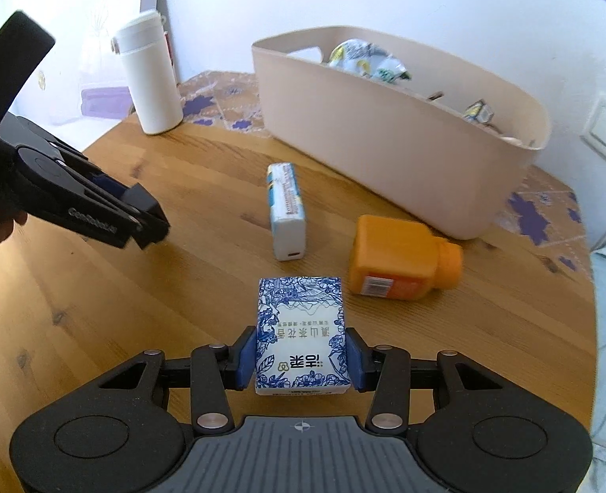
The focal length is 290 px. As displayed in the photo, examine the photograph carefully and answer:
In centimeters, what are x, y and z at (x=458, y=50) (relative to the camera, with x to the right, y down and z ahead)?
(21.3, -27.1, 28.5)

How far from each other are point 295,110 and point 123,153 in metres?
0.24

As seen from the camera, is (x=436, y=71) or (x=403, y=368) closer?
(x=403, y=368)

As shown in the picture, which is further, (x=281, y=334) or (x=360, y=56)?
(x=360, y=56)

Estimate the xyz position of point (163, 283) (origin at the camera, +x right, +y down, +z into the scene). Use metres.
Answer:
(-0.108, 0.028, 0.204)

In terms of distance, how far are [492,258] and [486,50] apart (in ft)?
0.95

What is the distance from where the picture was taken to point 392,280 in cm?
18.0

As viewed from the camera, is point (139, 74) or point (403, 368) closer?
point (403, 368)

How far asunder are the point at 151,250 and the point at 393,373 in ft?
0.71

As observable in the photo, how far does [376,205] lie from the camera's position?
256 mm

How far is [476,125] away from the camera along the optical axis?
0.15 meters

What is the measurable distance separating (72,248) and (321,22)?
45.3cm

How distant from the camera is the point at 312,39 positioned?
30.0 cm

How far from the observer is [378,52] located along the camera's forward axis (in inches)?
10.10

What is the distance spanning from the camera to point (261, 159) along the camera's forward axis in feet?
0.97

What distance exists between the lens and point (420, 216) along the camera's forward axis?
0.784 ft

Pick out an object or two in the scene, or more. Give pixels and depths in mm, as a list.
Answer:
- beige bin (402,146): 204 mm
- blue-and-white tissue pack (300,332): 120 mm

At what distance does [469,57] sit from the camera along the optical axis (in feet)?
0.93
